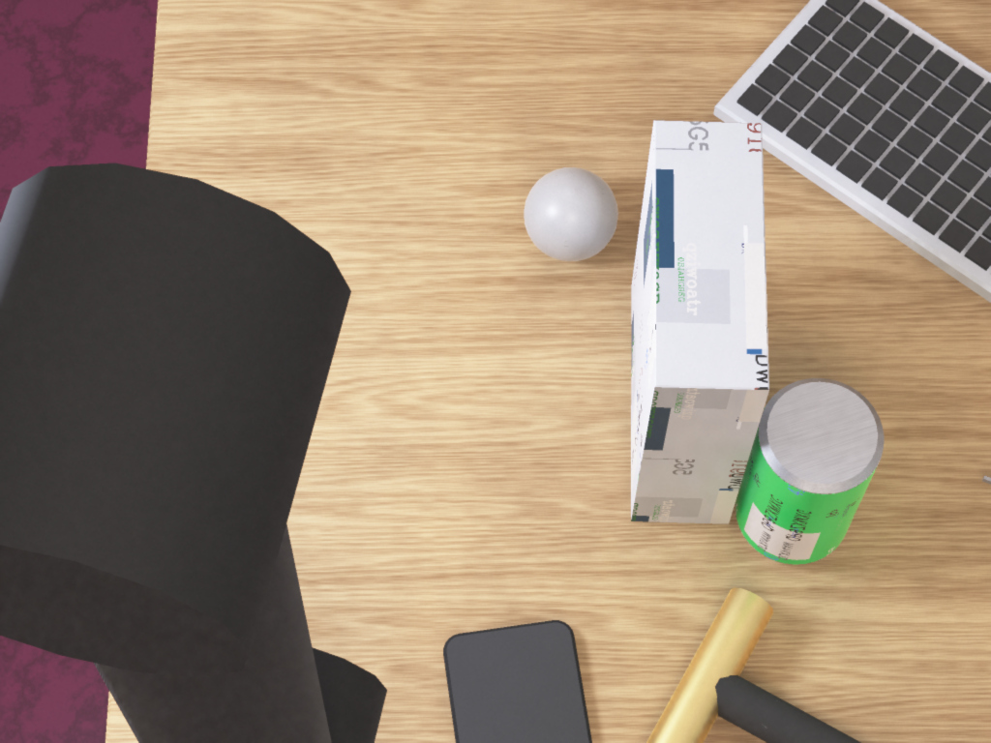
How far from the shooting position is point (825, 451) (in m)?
1.065

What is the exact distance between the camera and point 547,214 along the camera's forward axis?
3.953ft

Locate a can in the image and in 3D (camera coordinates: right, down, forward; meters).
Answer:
(808, 470), at (0.163, 0.052, 1.061)

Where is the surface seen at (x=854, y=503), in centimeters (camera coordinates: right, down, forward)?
(19.2, 7.1, 109.3)

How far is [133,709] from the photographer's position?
705mm

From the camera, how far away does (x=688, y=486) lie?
44.25 inches

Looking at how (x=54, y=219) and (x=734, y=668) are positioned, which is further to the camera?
(x=734, y=668)

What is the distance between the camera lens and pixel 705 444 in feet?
3.505

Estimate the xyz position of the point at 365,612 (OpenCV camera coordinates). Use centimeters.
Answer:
(-7.4, 13.7, 115.6)

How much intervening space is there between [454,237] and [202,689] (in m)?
0.627

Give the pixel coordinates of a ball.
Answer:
(571, 214)

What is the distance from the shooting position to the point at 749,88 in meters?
1.279

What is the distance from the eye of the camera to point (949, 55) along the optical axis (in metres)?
1.292

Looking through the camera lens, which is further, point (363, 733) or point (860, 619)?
point (860, 619)

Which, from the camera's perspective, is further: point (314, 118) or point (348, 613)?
point (314, 118)

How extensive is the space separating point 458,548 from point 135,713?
47.5 centimetres

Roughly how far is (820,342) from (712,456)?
0.175 metres

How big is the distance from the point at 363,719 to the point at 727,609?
0.914 feet

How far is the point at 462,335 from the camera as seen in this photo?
122.8cm
